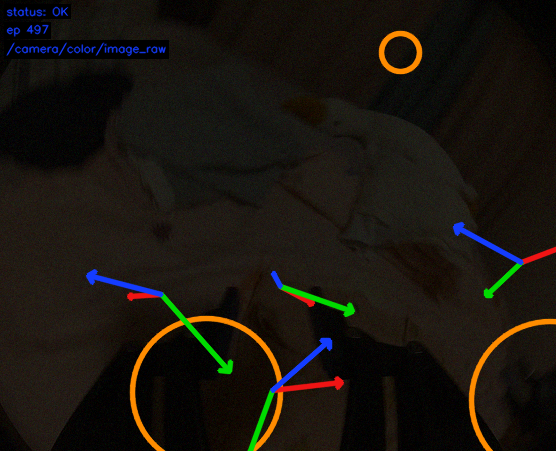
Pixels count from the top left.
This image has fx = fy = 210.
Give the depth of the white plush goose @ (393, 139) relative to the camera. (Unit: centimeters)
55.1cm
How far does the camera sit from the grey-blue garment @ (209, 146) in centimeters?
24.3cm
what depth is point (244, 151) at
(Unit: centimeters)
26.6cm
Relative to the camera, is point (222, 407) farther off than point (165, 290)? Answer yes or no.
No
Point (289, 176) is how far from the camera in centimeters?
33.7cm
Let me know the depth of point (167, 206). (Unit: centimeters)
20.5cm
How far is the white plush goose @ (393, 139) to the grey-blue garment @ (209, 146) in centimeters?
58.1cm
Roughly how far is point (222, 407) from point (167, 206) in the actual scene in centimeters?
19.8cm
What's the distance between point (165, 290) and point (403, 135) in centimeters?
73.3cm
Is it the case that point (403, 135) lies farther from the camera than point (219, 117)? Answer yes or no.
Yes
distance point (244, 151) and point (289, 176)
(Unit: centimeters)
9.6cm
